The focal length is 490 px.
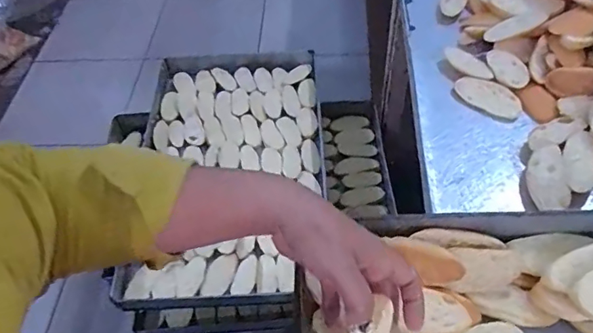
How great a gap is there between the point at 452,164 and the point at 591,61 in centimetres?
24.4

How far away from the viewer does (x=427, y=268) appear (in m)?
0.45

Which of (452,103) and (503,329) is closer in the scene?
(503,329)

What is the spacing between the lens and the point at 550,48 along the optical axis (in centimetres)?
65.9

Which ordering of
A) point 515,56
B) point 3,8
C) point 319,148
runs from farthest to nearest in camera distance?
point 3,8, point 319,148, point 515,56

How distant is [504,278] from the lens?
1.468 ft

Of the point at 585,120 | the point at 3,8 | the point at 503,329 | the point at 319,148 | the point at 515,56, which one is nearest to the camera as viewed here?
the point at 503,329

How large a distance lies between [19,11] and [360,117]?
56.67 inches

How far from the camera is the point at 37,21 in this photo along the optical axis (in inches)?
75.01

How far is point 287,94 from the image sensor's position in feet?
3.70

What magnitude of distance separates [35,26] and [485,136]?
1890mm

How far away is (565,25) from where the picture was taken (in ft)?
2.10

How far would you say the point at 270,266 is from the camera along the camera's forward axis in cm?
86.4

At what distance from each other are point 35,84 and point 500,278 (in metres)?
1.84

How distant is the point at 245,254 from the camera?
86.7cm

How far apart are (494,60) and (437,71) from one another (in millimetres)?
76

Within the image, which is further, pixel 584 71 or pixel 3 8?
pixel 3 8

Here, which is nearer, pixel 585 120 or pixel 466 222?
pixel 466 222

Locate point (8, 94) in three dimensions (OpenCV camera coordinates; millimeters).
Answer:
(-1055, -266, 1808)

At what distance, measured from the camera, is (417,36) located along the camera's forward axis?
74.1cm

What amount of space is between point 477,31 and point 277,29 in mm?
1421

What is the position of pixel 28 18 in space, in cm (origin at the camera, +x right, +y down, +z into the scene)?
(-102.3, -56.5, 188.2)

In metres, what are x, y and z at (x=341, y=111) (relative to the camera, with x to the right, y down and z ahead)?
(0.105, -0.130, 1.146)
